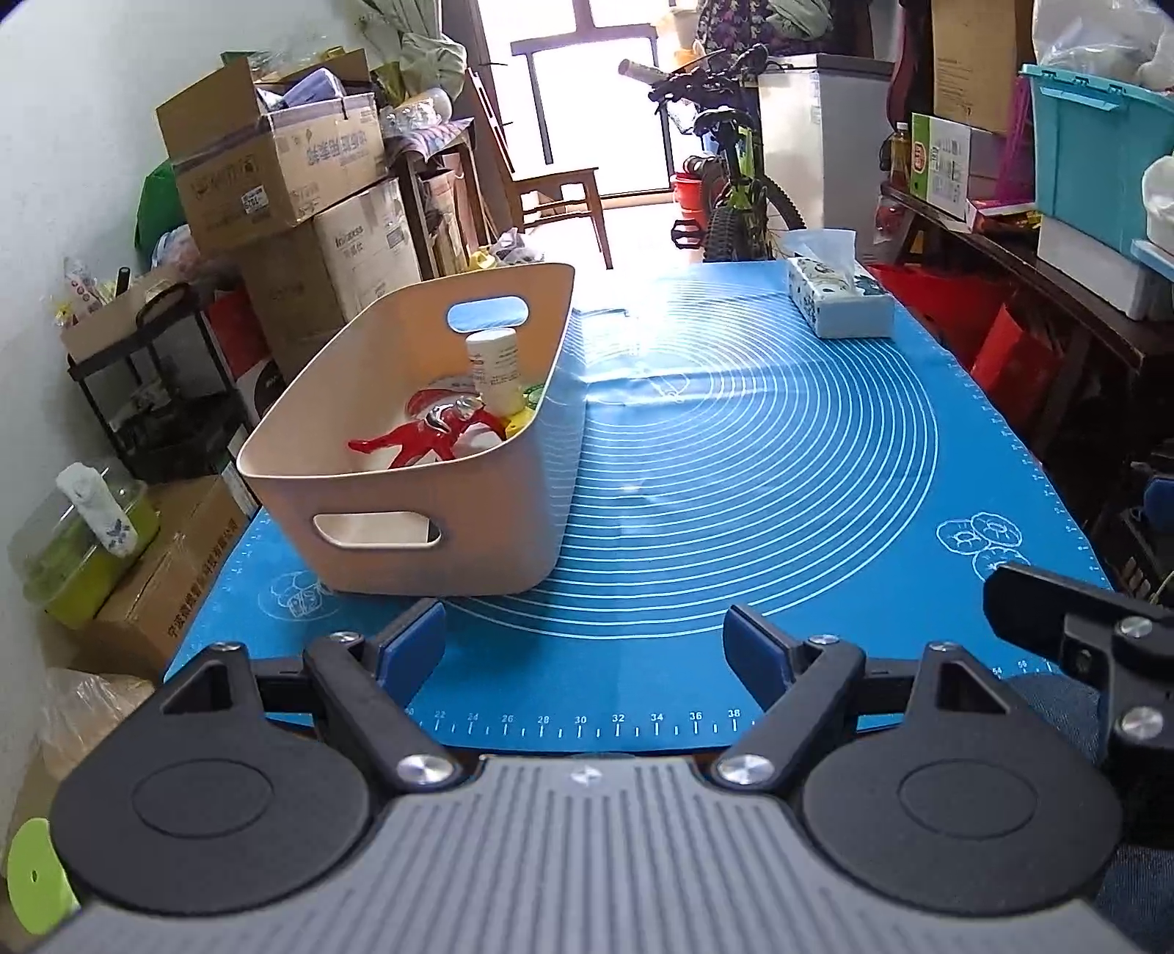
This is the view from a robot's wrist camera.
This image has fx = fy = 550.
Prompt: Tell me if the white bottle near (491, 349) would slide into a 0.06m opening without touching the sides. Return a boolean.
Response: true

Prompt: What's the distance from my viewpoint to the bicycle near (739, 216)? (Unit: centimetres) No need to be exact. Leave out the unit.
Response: 89

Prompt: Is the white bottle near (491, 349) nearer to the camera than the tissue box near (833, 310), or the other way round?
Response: white bottle

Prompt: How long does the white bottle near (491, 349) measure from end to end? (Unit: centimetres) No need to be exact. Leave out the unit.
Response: 7

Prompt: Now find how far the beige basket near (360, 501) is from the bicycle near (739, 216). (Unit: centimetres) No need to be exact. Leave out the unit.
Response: 88

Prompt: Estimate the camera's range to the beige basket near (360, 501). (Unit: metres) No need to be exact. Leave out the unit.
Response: 0.27

